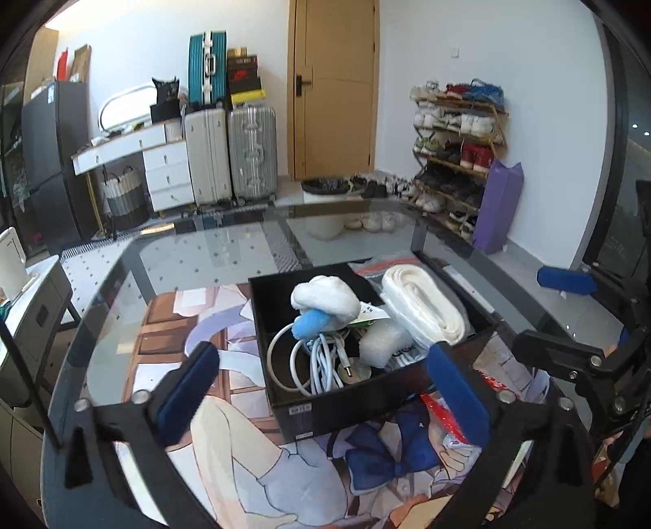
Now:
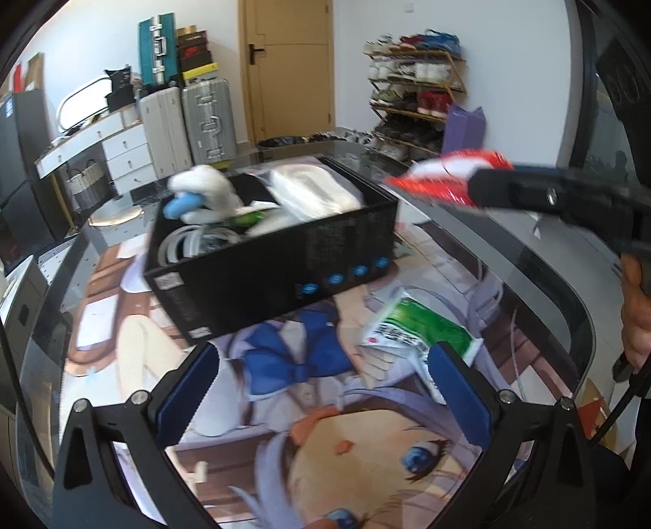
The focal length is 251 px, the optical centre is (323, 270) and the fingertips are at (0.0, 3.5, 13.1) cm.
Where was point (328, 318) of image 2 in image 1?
[420, 419]
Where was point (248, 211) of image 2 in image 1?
[361, 320]
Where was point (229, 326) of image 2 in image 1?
[332, 428]
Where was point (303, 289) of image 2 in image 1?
[406, 398]
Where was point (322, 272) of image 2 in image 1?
[427, 385]
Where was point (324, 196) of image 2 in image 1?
[436, 314]
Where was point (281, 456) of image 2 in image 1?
out of view
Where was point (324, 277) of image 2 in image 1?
[425, 388]
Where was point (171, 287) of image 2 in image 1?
[299, 412]
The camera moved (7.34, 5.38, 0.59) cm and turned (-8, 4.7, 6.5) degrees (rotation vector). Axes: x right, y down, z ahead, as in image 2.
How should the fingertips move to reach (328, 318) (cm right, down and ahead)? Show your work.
Same point in image 1: (420, 419)
Lens distortion: too large to triangulate
Depth by eye ≈ 18.6 cm
Right of the camera = (x − centre x) × depth ÷ focal length = (328 − 323) × 18.6 ÷ 251 = 0.4 cm
Down from the camera = (y − centre y) × depth ÷ focal length = (318 − 270) × 18.6 ÷ 251 = 3.6 cm
Offset = (right, down, depth) − fingertips = (0.4, 3.6, 18.6) − (0.0, 3.5, 13.1) = (0.4, 0.1, 5.5) cm
Between the fingers? no
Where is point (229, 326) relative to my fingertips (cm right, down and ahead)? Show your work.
Same point in image 1: (332, 428)
Lens distortion: too large to triangulate
Depth by eye ≈ 16.9 cm
Right of the camera ≈ -6.8 cm
Down from the camera ≈ 4.0 cm
Offset = (right, down, depth) − fingertips = (-6.8, 4.0, 16.9) − (0.0, 3.5, 13.1) = (-6.8, 0.5, 3.8) cm
Between the fingers? no
